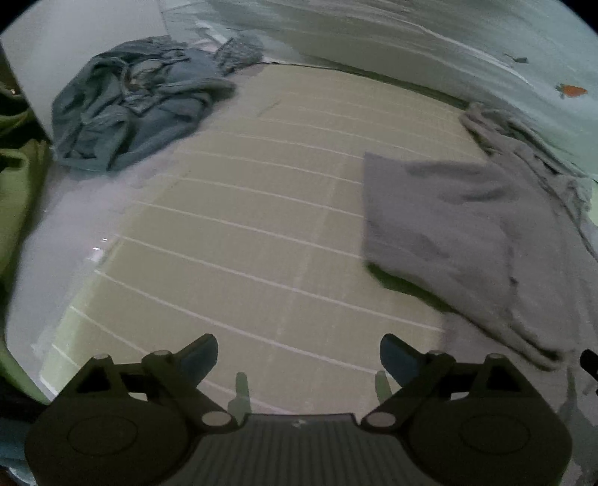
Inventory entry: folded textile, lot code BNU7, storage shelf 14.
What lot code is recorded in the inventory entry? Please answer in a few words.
Lot code BNU7
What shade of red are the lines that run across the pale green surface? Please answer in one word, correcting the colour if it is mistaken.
White
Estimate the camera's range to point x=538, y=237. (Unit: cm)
The camera depth at point x=538, y=237 is 24.0 centimeters.
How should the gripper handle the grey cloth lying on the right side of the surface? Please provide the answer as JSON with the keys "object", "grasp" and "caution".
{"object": "grey cloth", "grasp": "pinch a free edge or corner gently and lift slowly", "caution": "avoid catching the surface beneath it"}
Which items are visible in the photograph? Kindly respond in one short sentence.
A pale lined surface, a grey cloth, a crumpled blue-grey fabric item, some green fabric, a pale printed sheet and a black gripper are visible.
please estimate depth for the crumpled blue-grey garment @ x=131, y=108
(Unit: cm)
The distance between the camera and the crumpled blue-grey garment @ x=131, y=108 comes out to 32.2 centimeters.
